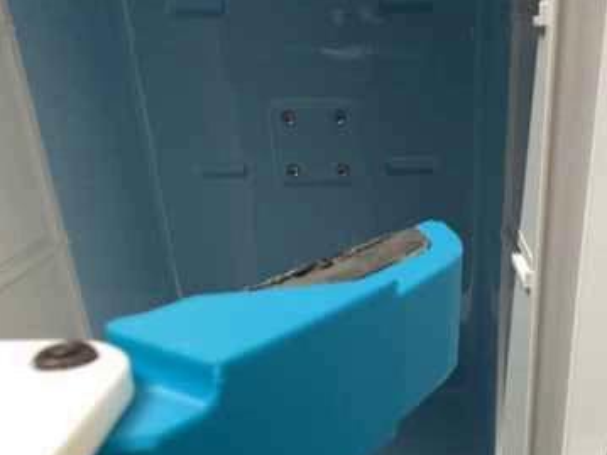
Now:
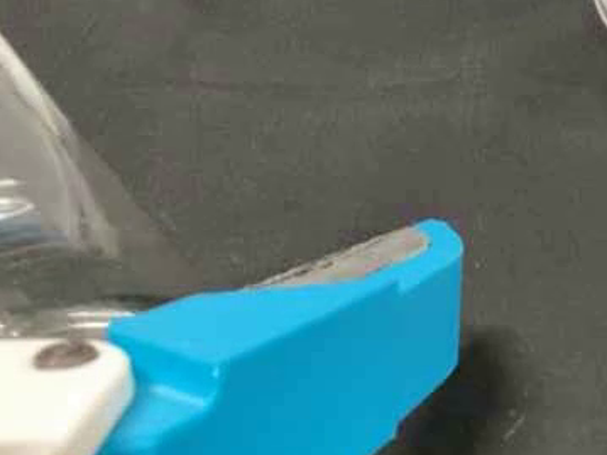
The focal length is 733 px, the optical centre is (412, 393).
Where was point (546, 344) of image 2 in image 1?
out of view
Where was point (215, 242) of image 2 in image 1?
out of view
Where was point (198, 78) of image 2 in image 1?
out of view
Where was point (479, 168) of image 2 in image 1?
out of view
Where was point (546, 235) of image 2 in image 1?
out of view
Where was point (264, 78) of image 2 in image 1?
out of view
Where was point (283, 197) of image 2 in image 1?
out of view
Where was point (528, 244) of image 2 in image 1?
out of view
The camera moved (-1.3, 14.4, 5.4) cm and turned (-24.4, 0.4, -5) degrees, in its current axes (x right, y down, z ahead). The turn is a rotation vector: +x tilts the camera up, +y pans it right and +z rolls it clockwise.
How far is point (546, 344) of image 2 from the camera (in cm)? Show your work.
Match in image 1: out of view, so can't triangulate
Depth by eye ~ 20.6 cm
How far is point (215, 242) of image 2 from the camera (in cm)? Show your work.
Match in image 1: out of view, so can't triangulate
Depth by eye ~ 22.7 cm
